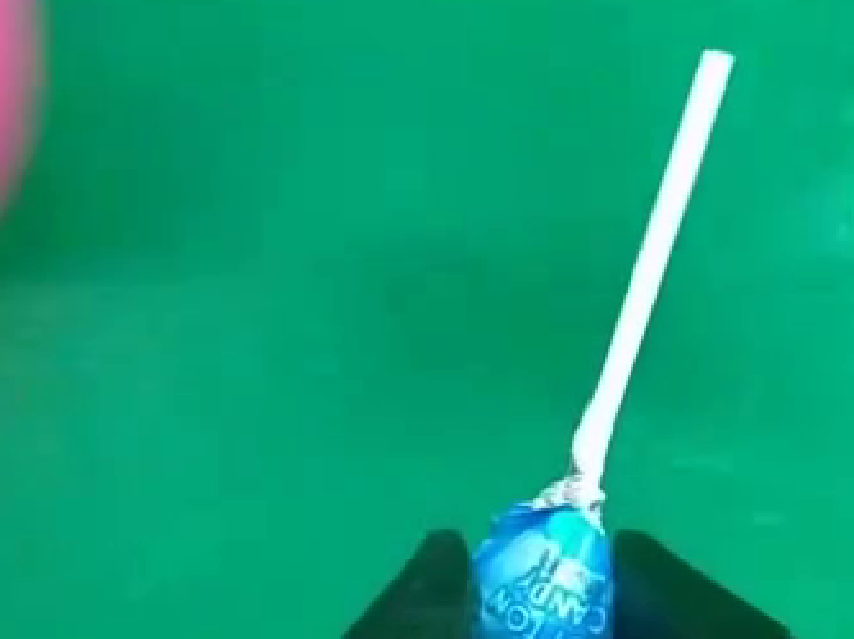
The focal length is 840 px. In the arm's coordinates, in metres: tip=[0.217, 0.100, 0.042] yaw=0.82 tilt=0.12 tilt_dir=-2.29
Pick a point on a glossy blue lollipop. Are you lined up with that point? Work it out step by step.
Glossy blue lollipop: pixel (542, 601)
Spot straight below the gripper: (561, 570)
Gap right in the picture ≈ -0.002 m
Gap up in the picture ≈ 0.006 m, after correcting for the viewing angle (in raw pixels, the point is below the landing spot)
Picture right, in the arm's axes = (cos(yaw), sin(yaw)) = (cos(0.82), sin(0.82)) = (0.682, 0.731)
Picture up, in the arm's axes = (-sin(yaw), cos(yaw)) = (-0.731, 0.682)
Move = gap right × picture right + gap up × picture up = -0.002 × (0.682, 0.731) + 0.006 × (-0.731, 0.682) = (-0.006, 0.003) m
New position = tip + move = (0.217, 0.100) + (-0.006, 0.003) = (0.211, 0.103) m
Distance to move = √((-0.006)² + 0.003²) = 0.007 m
Lined up (within 0.02 m)? 0.007 < 0.02, so yes
